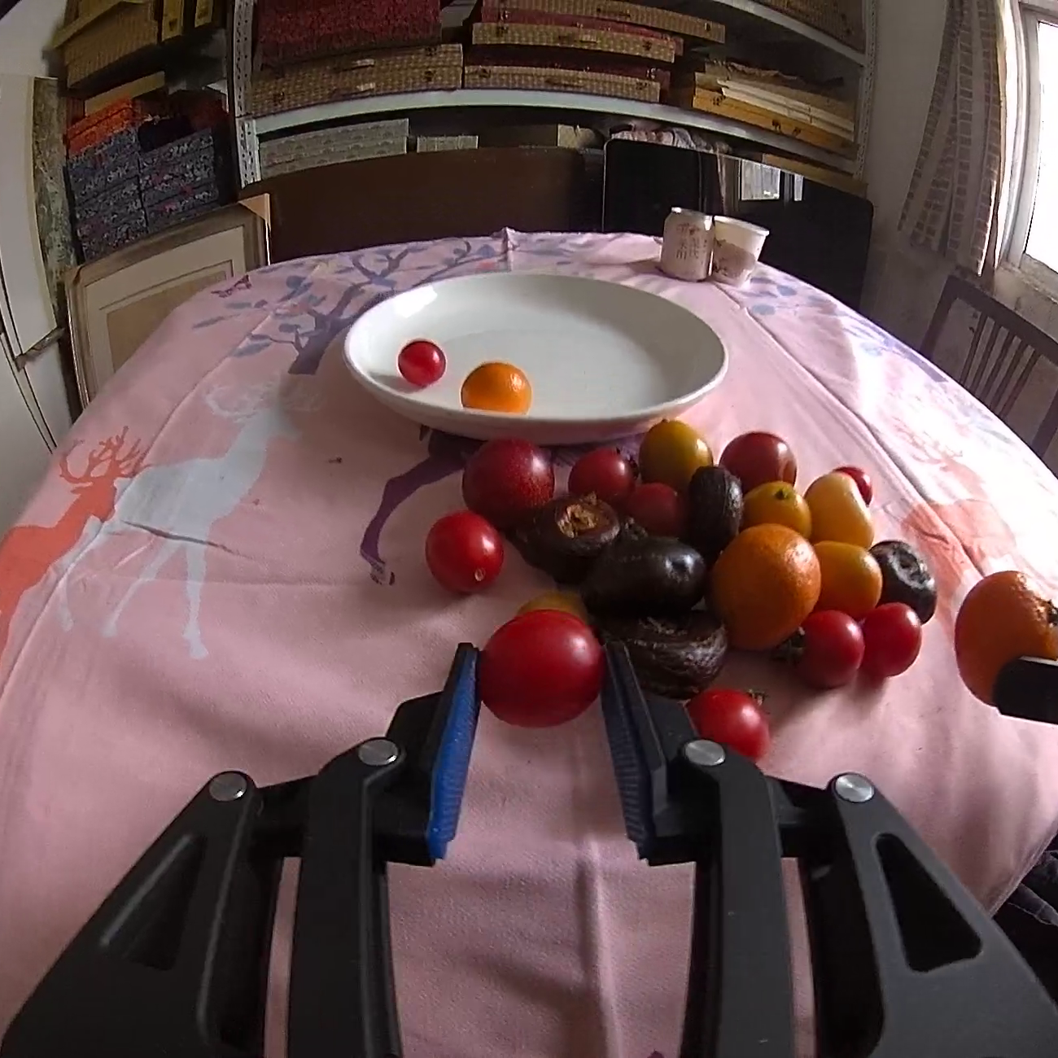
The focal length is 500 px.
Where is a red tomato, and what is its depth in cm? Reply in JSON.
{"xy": [542, 666], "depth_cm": 11.3}
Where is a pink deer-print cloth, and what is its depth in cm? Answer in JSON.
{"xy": [163, 618], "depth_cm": 17.2}
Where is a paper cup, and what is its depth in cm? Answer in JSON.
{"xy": [739, 249], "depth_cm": 52.4}
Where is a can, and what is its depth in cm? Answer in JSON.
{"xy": [685, 231], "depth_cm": 51.7}
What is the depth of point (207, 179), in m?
0.864
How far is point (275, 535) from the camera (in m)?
0.216
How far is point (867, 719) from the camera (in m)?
0.153
